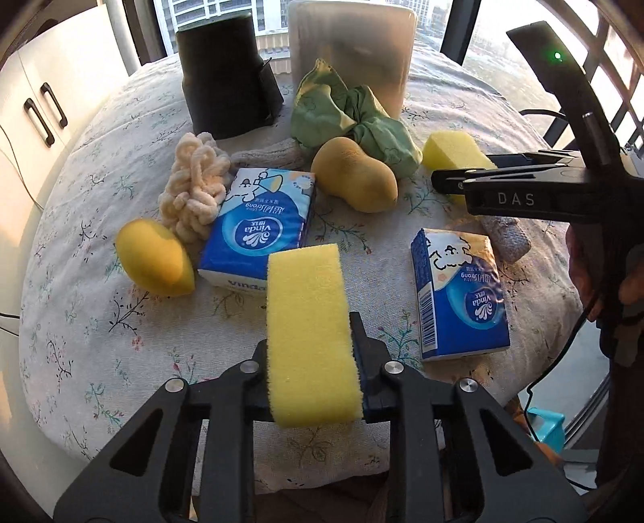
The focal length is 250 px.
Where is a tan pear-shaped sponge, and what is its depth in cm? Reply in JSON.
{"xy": [354, 173], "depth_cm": 14.1}
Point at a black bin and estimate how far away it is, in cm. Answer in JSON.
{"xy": [225, 72], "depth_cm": 15.1}
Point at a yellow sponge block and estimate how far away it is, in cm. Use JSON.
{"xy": [310, 322], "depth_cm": 7.9}
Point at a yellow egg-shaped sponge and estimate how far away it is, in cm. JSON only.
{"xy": [155, 257], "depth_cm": 11.1}
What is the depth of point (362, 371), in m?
0.077
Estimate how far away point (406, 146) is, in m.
0.149
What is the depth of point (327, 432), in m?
0.102
